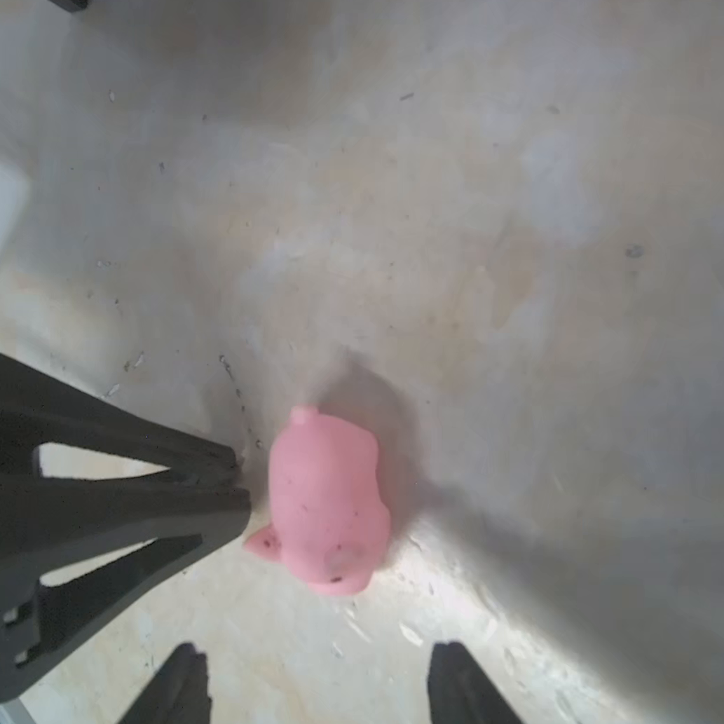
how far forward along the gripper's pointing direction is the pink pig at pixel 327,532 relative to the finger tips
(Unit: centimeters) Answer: 2.6 centimeters.
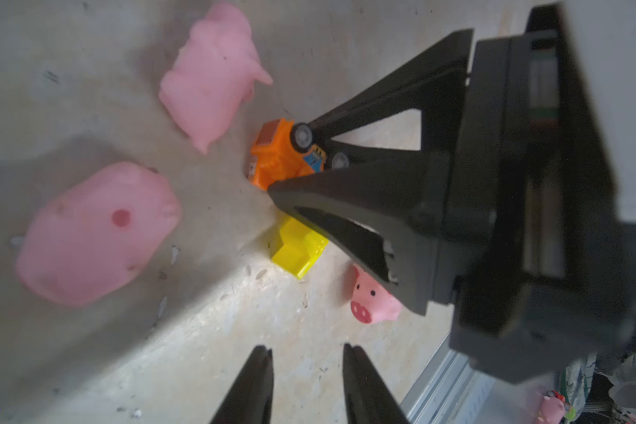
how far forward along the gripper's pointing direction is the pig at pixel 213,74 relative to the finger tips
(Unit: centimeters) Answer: 3.2 centimeters.
